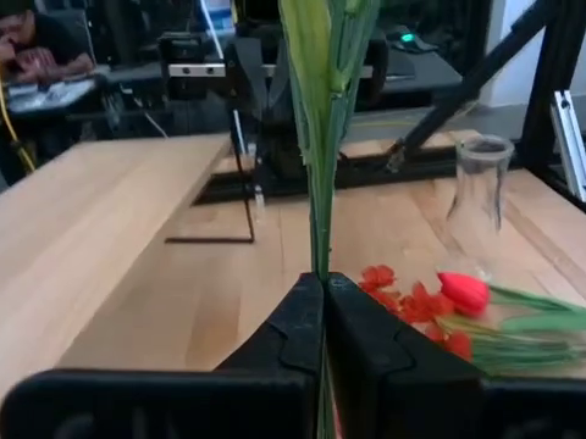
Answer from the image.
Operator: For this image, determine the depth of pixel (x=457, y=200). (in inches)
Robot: 15.5 in
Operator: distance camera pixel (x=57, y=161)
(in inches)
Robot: 16.7 in
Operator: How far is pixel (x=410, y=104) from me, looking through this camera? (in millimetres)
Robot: 863 mm
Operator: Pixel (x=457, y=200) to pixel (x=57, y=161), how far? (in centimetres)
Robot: 42.5 cm
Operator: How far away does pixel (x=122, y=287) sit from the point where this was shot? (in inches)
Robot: 9.3 in
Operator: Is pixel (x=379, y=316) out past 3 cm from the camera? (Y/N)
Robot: Y
